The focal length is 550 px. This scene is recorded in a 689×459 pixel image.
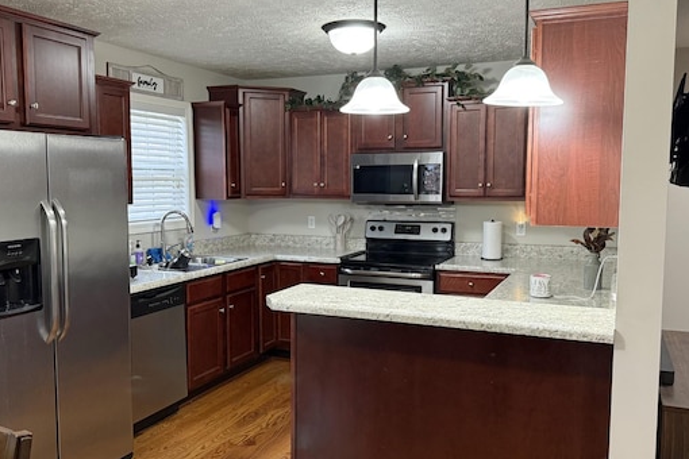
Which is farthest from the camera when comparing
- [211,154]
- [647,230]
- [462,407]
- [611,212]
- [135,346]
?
[211,154]

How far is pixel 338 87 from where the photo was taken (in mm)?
4889

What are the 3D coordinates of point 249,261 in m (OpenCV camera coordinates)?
(-0.74, 0.25, 4.31)

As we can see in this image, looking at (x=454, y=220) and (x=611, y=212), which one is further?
(x=454, y=220)

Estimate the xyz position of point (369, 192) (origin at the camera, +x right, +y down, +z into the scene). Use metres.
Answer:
(0.20, -0.30, 4.48)

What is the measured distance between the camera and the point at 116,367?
291 cm

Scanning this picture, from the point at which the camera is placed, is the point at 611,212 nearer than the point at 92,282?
Yes

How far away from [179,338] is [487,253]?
92.5 inches

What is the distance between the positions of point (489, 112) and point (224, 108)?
6.86 feet

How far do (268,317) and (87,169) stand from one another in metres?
2.26

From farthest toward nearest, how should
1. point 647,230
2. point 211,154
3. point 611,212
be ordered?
point 211,154, point 611,212, point 647,230

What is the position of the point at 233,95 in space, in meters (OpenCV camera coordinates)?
(-0.93, -1.13, 4.57)

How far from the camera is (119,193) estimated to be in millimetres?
2833

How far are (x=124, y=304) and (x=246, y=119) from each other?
2163mm

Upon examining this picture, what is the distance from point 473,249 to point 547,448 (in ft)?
9.62

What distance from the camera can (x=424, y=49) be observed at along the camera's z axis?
12.7 feet

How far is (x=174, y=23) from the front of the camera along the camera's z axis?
3183 mm

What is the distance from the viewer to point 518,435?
172cm

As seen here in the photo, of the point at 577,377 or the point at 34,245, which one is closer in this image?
the point at 577,377

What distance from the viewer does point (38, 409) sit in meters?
2.51

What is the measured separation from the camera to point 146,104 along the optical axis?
4049mm

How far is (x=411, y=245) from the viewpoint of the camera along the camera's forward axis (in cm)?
464

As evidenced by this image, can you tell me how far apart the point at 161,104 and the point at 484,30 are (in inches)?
96.0
